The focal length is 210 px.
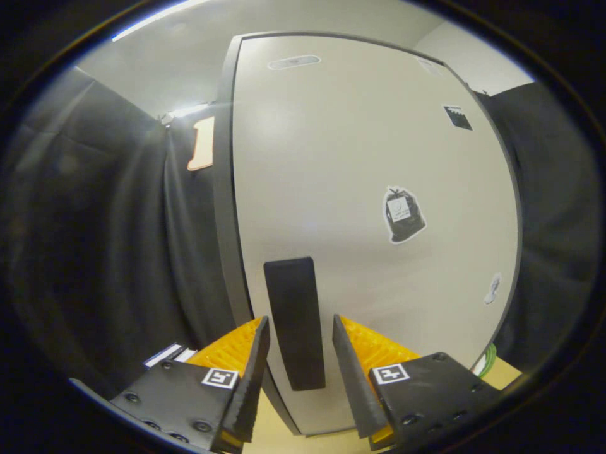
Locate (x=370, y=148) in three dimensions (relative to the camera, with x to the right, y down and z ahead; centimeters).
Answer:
(5.1, -6.9, 14.2)

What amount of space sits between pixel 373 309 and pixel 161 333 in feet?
2.600

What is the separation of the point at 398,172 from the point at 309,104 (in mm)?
95

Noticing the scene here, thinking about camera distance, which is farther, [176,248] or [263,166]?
[176,248]

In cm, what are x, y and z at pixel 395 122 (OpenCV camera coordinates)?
(7.9, -10.4, 14.3)

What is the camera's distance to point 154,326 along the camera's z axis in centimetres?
52.1

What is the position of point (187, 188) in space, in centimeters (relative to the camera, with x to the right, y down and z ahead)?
(-44.0, -17.2, 69.6)

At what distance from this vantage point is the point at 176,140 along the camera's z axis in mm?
758

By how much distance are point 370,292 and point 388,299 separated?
19mm

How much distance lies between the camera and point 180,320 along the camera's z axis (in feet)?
2.016

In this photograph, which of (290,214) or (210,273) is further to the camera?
(210,273)

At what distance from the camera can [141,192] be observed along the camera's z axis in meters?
0.616

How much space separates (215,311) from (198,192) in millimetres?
498

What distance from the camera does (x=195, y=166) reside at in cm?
70.4

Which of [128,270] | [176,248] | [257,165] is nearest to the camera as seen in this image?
[257,165]

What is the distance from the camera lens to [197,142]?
726 mm

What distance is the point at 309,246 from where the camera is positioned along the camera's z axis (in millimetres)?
139

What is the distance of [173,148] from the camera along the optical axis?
0.747m

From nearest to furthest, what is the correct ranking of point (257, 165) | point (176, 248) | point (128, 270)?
point (257, 165) → point (128, 270) → point (176, 248)

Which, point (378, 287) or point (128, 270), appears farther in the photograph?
point (128, 270)

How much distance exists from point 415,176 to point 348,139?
6.2cm

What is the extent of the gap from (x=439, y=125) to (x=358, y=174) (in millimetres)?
120

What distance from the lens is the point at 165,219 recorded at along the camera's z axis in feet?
2.252
